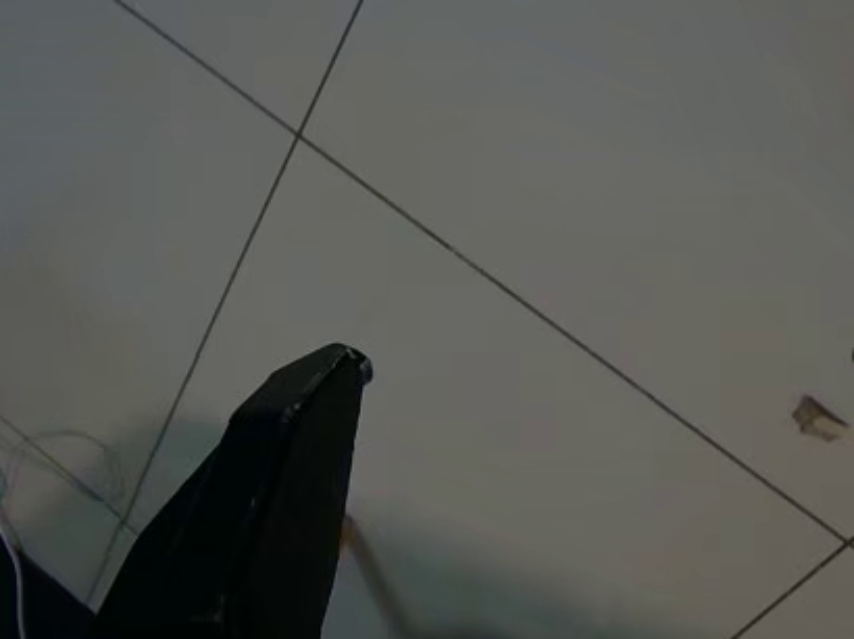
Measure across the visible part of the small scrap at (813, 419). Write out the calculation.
Real size ≈ 4.3 cm
Opposite edges: (796, 406), (837, 438)
Size in the image = √((837 - 796)² + (438 - 406)²) = 52 px
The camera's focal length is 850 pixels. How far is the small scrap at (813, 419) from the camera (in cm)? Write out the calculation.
Depth = focal length · real size / size in the image = 850 · 4.3 / 52 = 70.3 cm
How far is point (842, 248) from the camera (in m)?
0.625
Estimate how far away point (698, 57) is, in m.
0.595
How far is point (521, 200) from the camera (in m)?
0.686
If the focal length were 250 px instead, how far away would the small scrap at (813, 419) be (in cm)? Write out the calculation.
Depth = focal length · real size / size in the image = 250 · 4.3 / 52 = 20.7 cm
